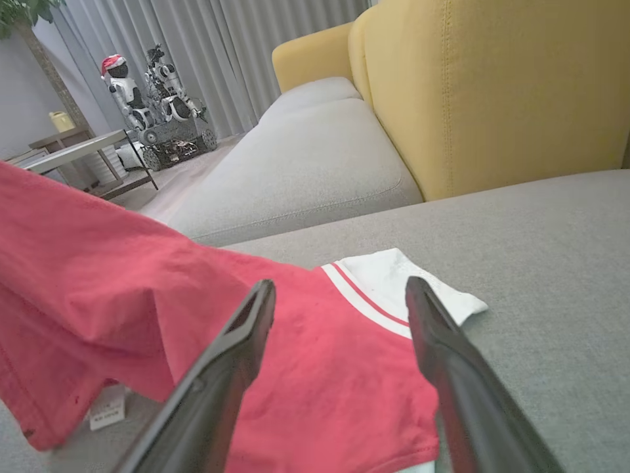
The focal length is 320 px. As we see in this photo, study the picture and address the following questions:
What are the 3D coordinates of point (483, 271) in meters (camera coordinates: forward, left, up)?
(0.273, -0.148, -0.031)

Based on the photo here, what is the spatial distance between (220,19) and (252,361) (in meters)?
4.009

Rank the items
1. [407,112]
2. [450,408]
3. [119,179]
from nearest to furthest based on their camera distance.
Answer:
[450,408]
[407,112]
[119,179]

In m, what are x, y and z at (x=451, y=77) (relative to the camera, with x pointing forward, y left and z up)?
(0.460, -0.193, 0.225)

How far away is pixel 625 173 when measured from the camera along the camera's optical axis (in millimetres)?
390

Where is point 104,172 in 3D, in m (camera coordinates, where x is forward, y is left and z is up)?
(3.174, 1.967, 0.594)

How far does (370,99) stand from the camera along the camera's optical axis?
1530mm

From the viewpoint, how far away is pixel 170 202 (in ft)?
7.177

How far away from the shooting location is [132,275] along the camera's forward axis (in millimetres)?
211

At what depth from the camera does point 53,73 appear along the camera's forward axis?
9.856ft

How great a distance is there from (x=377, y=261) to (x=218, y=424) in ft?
0.773

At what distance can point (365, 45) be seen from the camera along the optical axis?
1.386 meters

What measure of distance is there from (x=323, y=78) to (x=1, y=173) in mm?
2790

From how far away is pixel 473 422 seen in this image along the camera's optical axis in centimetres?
6.0

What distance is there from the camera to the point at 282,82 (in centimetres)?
283.3

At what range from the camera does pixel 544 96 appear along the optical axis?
1.448 feet

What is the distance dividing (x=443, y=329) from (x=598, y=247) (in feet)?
0.916

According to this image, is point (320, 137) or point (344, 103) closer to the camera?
point (320, 137)

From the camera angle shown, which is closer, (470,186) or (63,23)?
(470,186)

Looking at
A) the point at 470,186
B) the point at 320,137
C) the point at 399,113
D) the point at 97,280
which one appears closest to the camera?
the point at 97,280

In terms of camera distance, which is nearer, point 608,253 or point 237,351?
point 237,351

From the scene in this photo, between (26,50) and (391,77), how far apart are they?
3.698m

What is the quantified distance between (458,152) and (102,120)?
4266 mm
